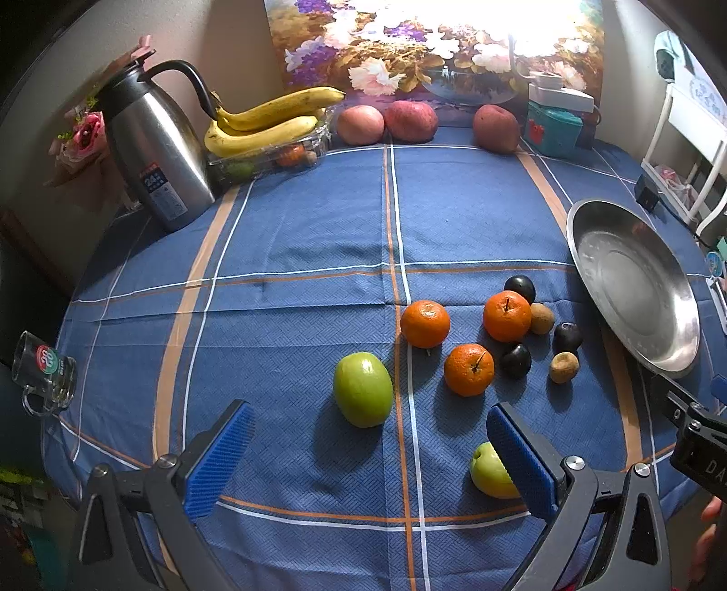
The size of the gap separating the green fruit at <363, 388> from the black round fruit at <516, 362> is 3.3 in.
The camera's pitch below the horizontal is 57°.
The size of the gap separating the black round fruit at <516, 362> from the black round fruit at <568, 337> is 1.4 in.
